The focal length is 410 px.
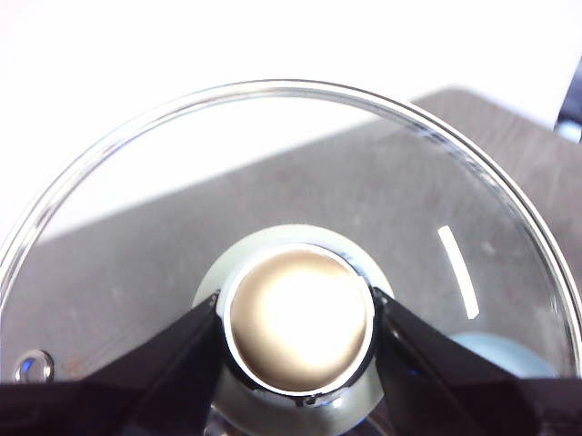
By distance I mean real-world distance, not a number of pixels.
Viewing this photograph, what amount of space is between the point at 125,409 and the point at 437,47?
1128 millimetres

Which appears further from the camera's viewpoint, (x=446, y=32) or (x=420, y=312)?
(x=446, y=32)

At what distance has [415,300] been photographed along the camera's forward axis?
2.058ft

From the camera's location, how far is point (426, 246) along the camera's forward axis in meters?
0.71

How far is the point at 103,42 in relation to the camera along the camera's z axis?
608mm

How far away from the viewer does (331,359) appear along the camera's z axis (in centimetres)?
9.6

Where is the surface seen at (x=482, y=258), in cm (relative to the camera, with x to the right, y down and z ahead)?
(30.5, 6.6, 68.6)

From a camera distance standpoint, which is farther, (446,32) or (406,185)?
(446,32)

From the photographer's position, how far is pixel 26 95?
0.59m

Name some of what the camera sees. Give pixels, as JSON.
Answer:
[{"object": "glass lid", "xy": [436, 182]}]

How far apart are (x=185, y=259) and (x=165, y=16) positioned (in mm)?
383

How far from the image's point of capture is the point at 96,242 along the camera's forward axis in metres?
0.73

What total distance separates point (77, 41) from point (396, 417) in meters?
0.67

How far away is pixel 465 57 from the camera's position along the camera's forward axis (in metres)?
1.12

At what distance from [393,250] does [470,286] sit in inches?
5.21

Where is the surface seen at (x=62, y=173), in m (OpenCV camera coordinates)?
(-0.098, -0.019, 0.173)

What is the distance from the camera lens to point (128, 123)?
18.3cm

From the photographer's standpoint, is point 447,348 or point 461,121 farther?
point 461,121
